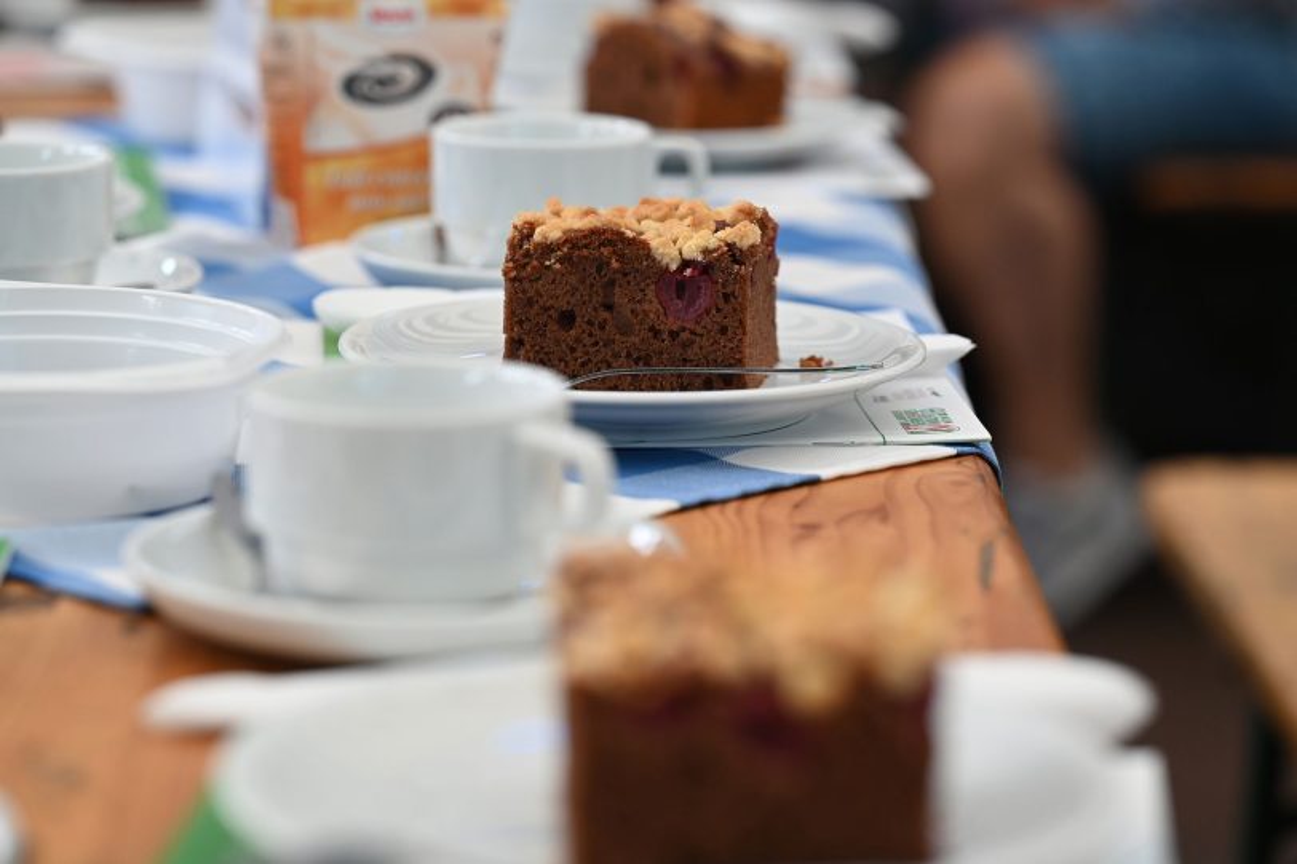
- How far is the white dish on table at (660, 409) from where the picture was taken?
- approx. 88.8 centimeters
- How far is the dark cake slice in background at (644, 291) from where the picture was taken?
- approx. 94.1 centimeters
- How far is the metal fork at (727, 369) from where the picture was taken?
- approx. 92.5 centimeters
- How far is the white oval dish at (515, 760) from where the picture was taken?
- approx. 67.1 centimeters
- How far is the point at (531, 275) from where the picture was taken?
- approx. 93.8 centimeters
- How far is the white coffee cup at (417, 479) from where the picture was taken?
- approx. 73.6 centimeters
